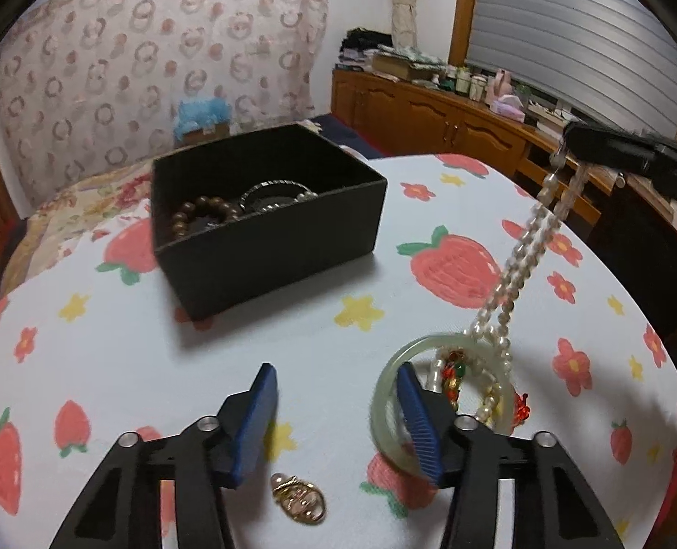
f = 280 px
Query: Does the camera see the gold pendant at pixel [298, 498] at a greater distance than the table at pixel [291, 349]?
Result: nope
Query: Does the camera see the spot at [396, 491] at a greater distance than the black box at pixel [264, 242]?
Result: nope
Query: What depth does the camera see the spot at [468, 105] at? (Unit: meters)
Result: It's roughly 1.082 m from the lens.
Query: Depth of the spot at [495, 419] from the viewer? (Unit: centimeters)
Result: 11.3 cm or so.
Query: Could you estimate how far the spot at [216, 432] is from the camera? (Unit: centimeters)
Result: It's about 6.8 cm away.
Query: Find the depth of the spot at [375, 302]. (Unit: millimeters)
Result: It's about 167 mm away.
